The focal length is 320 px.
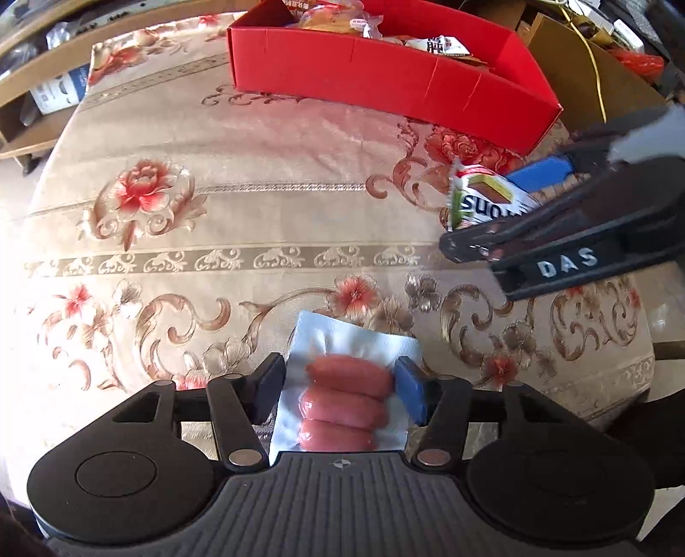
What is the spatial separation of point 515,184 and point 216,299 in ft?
0.66

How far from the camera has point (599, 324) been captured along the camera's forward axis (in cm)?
20.2

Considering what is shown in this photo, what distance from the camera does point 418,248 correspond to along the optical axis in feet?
0.66

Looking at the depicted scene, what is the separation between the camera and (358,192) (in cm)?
21.1

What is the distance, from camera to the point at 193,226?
0.19 metres

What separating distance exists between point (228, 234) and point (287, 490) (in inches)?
6.48

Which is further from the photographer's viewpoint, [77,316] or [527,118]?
[527,118]

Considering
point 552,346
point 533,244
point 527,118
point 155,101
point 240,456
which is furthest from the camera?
point 155,101

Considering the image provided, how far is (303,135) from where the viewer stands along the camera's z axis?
226mm

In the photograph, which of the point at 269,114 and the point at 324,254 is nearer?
the point at 324,254

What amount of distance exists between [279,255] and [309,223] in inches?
1.13

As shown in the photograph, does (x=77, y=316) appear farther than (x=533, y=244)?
Yes

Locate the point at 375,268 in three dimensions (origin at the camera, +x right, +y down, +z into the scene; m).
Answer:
(0.020, -0.012, 0.192)

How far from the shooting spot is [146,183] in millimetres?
194

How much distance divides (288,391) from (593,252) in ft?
0.43

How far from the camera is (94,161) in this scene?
0.647ft

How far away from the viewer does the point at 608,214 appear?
7.0cm

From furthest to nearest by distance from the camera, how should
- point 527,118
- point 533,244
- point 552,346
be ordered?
1. point 527,118
2. point 552,346
3. point 533,244

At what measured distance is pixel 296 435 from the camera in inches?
5.22

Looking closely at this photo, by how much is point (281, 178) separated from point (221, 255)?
6.9cm

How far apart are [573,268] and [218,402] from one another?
0.12 metres

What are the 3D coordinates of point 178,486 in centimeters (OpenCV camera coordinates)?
(-3.2, 3.9, 4.8)

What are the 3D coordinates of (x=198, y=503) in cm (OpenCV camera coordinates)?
(-2.6, 4.0, 4.5)
